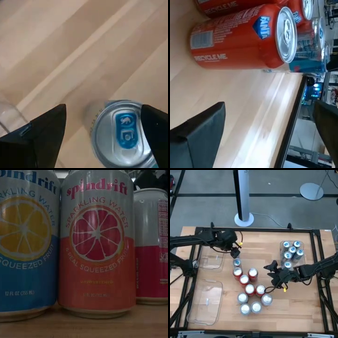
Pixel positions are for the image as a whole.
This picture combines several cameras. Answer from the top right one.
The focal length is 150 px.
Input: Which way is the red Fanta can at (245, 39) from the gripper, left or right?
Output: Looks like left.
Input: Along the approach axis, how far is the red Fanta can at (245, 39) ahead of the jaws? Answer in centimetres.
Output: I'd say 5.3 cm.
